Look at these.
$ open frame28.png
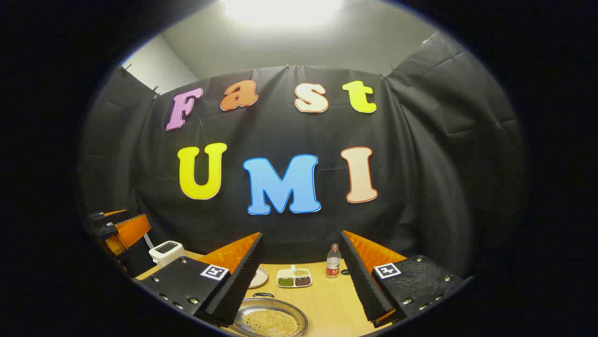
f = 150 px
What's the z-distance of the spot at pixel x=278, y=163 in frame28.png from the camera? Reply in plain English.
Estimated at 607 millimeters.
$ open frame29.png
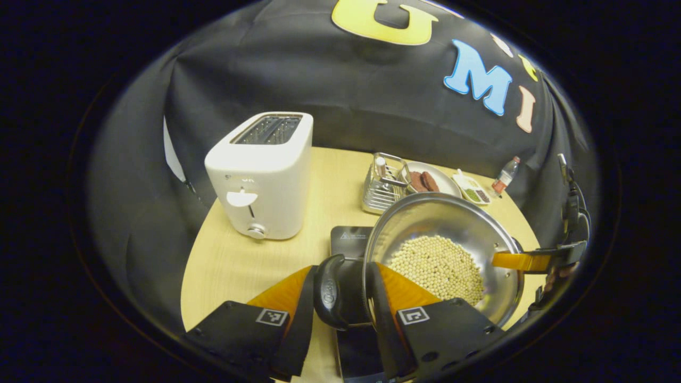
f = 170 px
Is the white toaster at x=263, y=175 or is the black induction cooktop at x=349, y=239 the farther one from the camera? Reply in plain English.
I'd go with the black induction cooktop.
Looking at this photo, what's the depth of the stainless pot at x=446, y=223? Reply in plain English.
The depth is 239 millimeters.
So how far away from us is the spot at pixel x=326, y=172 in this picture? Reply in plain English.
I'd say 444 millimeters.
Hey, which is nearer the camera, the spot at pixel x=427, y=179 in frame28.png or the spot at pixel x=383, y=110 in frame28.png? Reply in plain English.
The spot at pixel x=427, y=179 in frame28.png, it seems.
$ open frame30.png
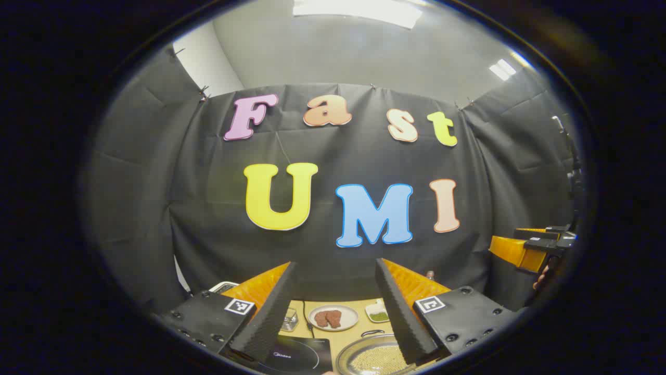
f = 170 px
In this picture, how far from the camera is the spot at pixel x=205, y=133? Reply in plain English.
The camera is 715 millimeters from the spot at pixel x=205, y=133.
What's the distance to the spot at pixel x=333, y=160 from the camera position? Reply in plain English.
Its depth is about 776 millimeters.
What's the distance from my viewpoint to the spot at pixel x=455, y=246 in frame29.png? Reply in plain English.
Somewhere near 227 millimeters.
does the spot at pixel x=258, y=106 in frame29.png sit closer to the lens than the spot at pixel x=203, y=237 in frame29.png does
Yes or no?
No.
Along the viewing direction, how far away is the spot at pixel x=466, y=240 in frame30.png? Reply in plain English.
About 722 millimeters from the camera.
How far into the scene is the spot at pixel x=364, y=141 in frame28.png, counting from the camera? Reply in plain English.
It's roughly 624 millimeters from the lens.
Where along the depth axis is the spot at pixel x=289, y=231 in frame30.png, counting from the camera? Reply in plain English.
Somewhere near 703 millimeters.
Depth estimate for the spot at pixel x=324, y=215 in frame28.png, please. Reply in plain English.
Around 616 millimeters.
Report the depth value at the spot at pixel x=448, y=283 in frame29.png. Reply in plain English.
The camera is 173 millimeters from the spot at pixel x=448, y=283 in frame29.png.
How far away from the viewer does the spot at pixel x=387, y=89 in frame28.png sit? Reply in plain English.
Estimated at 626 millimeters.
